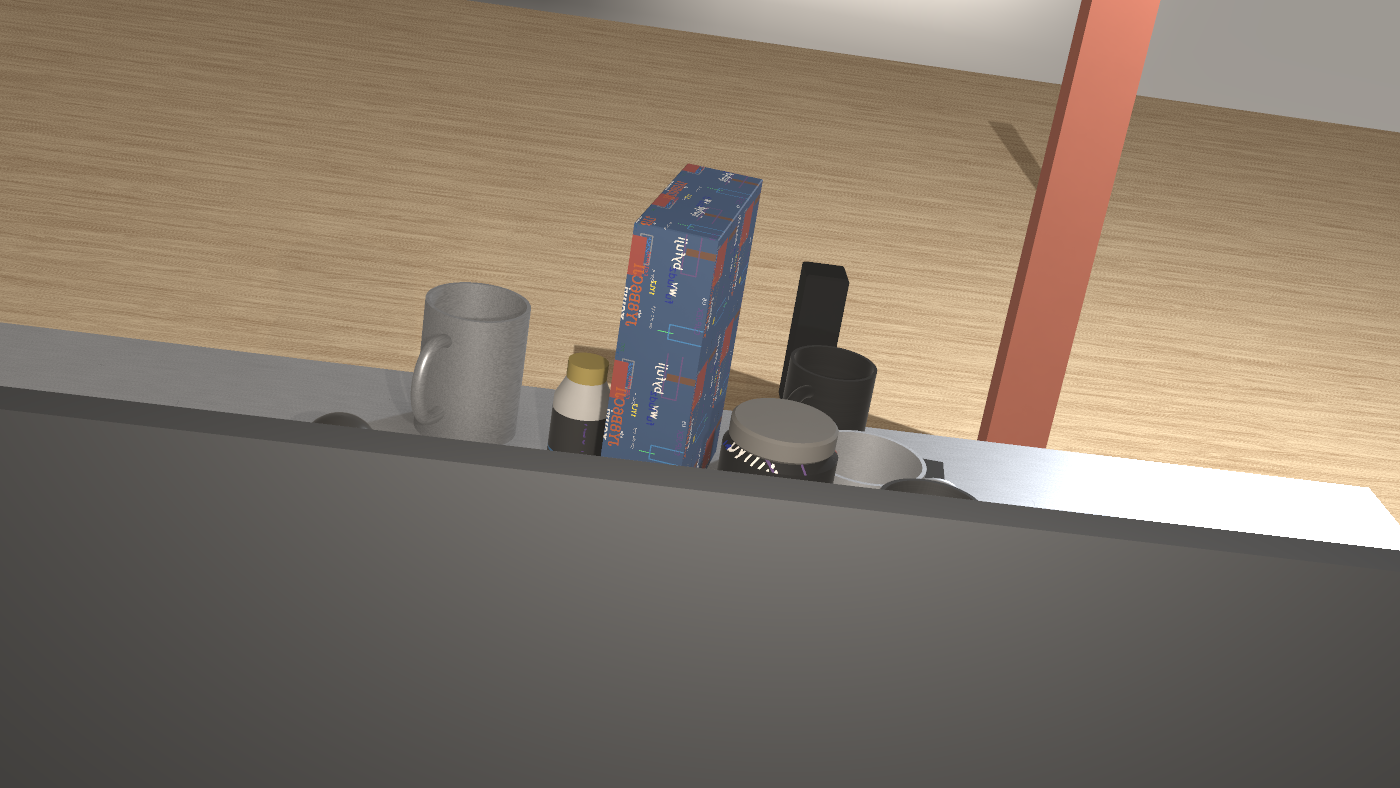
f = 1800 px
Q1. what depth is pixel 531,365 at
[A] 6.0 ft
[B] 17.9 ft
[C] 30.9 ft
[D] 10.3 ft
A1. D

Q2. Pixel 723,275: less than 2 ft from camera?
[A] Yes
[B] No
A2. B

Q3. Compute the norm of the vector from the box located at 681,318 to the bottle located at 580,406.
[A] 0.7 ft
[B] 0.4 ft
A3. B

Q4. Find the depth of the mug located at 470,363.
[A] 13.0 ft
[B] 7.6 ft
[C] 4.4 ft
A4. C

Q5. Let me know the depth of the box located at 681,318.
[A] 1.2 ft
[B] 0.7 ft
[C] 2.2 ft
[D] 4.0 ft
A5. D

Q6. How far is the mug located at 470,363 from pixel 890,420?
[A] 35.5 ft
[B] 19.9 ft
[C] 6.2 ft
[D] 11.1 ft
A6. C

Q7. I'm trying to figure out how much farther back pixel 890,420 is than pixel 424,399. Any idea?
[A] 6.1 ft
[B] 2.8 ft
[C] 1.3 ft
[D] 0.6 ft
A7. A

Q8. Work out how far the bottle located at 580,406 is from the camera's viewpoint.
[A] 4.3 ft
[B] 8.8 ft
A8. A

